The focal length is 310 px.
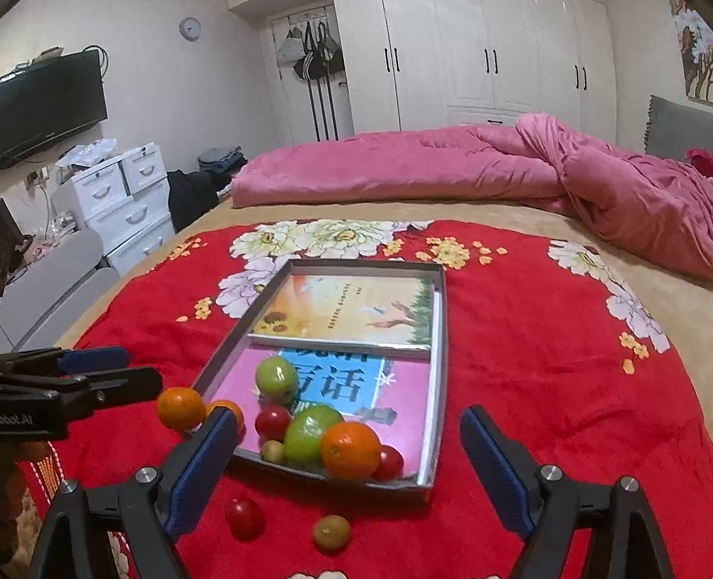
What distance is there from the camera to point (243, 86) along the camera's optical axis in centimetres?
242.1

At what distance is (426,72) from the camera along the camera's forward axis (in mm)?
2048

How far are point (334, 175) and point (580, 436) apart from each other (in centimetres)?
76.3

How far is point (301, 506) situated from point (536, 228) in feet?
2.058

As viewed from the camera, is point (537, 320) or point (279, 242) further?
point (279, 242)

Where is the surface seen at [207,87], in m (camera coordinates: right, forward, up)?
(-1.219, 1.987, 1.747)

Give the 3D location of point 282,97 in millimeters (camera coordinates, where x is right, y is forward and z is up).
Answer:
(-800, 2929, 2175)

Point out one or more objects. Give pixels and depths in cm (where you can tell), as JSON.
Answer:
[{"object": "shallow grey tray", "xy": [442, 353], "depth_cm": 28.5}, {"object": "wall television", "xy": [41, 106]}, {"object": "red fruit", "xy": [244, 518], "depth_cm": 16.6}]

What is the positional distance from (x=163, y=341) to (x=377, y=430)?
1.013ft

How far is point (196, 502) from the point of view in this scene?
6.5 cm

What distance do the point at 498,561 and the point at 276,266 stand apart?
18.83 inches

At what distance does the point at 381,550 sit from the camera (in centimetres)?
15.4

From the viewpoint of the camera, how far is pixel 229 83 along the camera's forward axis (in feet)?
7.295

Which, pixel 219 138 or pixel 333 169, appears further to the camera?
pixel 219 138

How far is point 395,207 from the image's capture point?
712mm

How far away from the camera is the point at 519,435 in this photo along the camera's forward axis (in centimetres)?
21.3

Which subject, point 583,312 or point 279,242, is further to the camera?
point 279,242

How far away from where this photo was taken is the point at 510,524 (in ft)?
0.193
